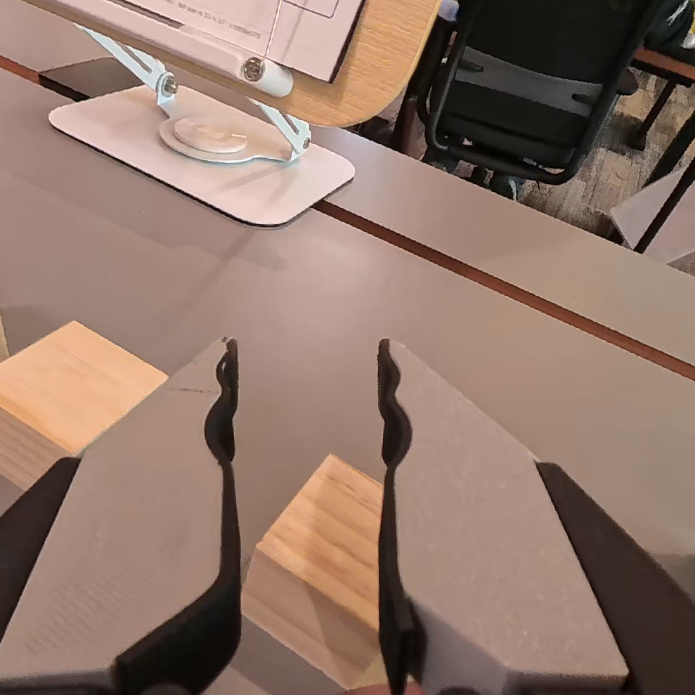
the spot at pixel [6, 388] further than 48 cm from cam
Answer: no
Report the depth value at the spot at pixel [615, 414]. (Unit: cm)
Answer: 35.9 cm
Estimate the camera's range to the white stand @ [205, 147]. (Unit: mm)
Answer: 473 mm
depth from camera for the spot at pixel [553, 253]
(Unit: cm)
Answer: 50.9 cm
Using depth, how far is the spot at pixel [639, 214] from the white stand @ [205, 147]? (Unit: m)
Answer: 2.207 m
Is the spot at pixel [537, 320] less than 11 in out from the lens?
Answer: no
